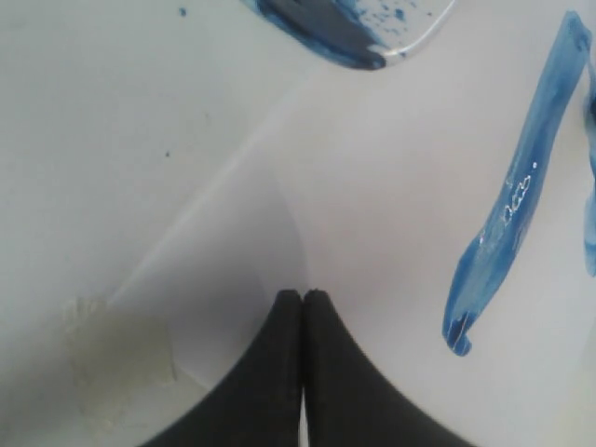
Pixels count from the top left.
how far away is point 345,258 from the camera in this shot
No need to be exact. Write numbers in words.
One hundred thirty millimetres.

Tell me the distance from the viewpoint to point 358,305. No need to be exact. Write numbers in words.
One hundred thirty-three millimetres.

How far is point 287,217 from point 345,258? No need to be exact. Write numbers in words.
Twenty-four millimetres.

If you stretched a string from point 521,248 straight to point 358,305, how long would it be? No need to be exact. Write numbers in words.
Ninety millimetres.

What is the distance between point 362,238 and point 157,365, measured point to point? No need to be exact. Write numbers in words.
Sixty-five millimetres.

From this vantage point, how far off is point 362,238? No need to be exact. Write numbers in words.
One hundred thirty-three millimetres.

